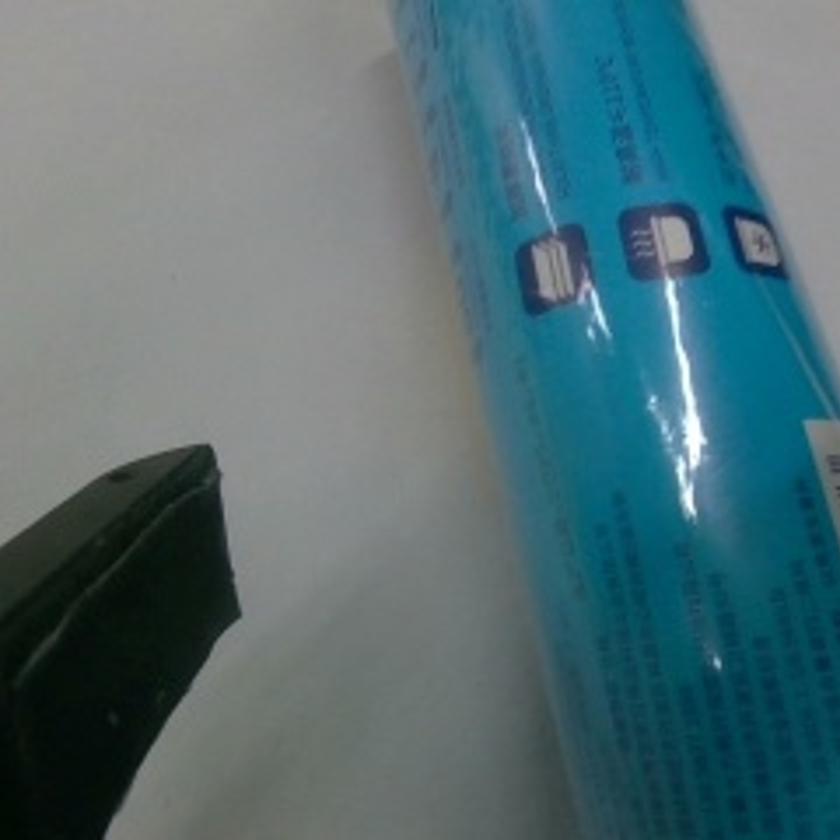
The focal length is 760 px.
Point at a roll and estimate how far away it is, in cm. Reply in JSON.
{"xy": [652, 404], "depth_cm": 10.3}
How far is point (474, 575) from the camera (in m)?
0.147
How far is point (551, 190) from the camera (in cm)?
11.5
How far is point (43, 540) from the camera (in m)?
0.068
